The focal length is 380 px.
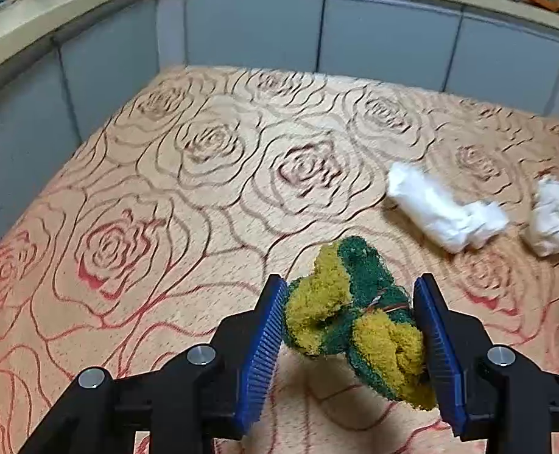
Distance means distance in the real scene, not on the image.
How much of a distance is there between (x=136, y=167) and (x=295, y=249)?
16.8 cm

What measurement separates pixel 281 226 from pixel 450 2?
856 mm

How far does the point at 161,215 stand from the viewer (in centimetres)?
27.8

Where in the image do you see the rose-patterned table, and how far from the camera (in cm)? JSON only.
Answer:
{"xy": [117, 215], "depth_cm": 27.6}

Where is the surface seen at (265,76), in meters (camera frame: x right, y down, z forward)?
(-0.022, -0.191, 0.456)

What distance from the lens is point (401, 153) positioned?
0.339m

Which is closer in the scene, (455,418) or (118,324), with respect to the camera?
(455,418)

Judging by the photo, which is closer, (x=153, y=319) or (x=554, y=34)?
(x=153, y=319)

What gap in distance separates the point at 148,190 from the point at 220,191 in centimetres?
6.2

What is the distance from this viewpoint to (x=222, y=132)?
0.361 metres

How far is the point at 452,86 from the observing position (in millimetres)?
914

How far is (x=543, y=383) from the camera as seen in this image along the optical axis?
5.9 centimetres

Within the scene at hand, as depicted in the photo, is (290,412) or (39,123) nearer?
(290,412)

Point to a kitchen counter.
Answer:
(13, 20)

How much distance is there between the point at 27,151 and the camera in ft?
1.556

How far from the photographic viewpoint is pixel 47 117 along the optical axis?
511mm

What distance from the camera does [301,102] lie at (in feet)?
1.346

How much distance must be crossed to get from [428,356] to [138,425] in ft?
0.241

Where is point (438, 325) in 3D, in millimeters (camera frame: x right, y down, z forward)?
(39, 26, 87)
